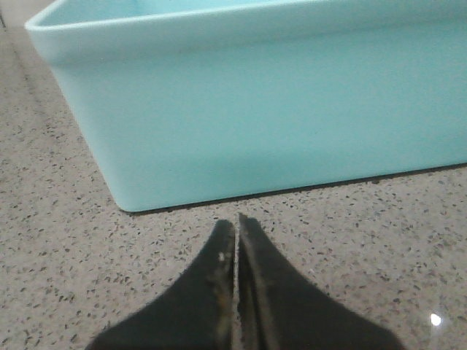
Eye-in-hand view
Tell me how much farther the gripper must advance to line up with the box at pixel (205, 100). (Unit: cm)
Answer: Estimated 5.9 cm.
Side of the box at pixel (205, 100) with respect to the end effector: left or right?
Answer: I'm going with left.
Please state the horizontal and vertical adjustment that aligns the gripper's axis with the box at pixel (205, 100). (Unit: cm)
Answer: Move the gripper 1.1 cm left and 4.1 cm up.
